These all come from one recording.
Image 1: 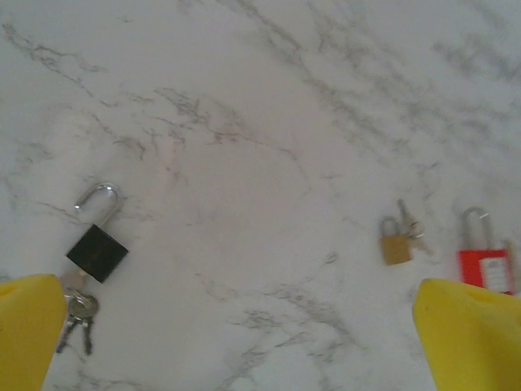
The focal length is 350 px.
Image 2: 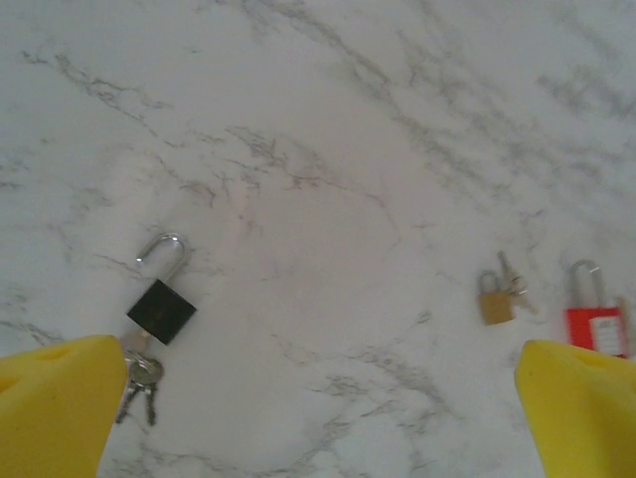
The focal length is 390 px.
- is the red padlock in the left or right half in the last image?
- Right.
